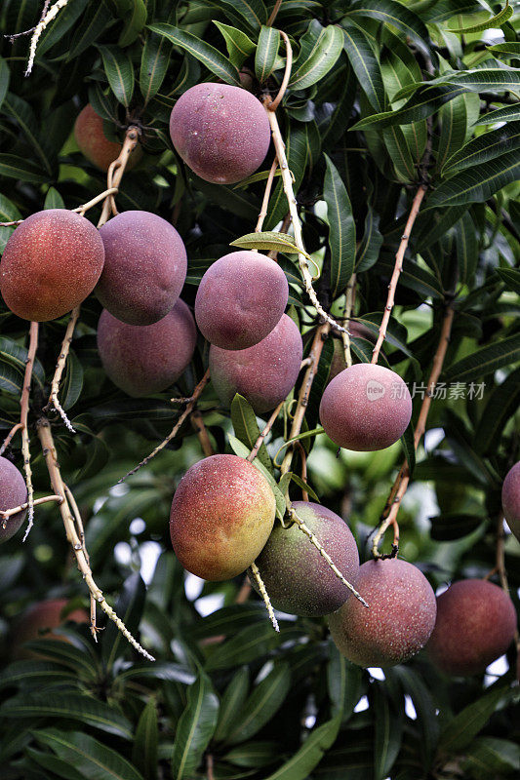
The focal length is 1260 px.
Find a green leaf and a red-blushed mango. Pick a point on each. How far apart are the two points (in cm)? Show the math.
Green leaf: at (339, 228), depth ≈ 110.7 cm
Red-blushed mango: at (220, 517), depth ≈ 93.3 cm
Difference across the image ≈ 25.6 cm
Depth difference = 110.7 − 93.3 = 17.4 cm
Total distance = √(difference across the image² + depth difference²) = √(25.6² + 17.4²) = 31.0 cm
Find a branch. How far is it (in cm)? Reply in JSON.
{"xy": [417, 438], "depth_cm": 114.3}
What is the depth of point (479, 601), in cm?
119.4
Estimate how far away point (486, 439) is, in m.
1.26
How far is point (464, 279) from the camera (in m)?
1.25
